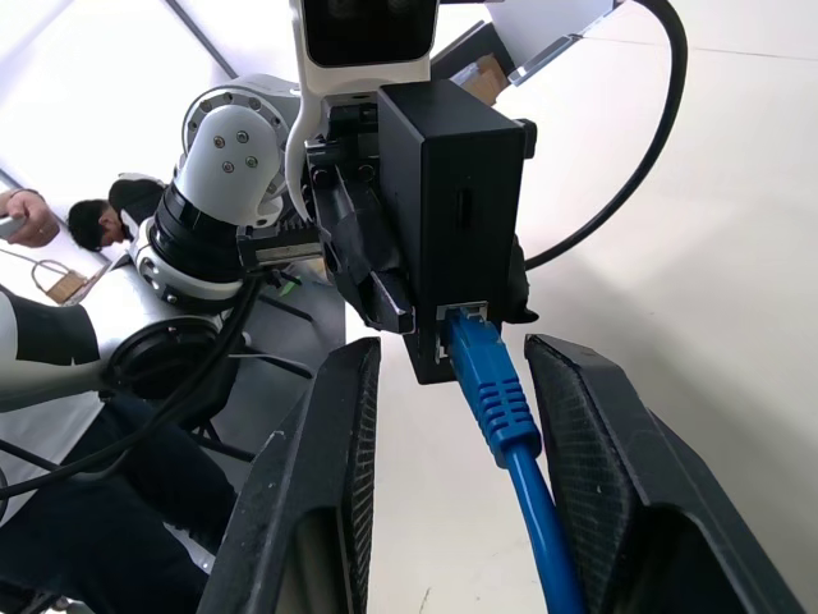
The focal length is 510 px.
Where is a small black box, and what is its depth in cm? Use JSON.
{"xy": [453, 154], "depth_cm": 9.5}
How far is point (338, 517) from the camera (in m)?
0.06
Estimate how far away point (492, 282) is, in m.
0.11
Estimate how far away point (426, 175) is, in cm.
9.6
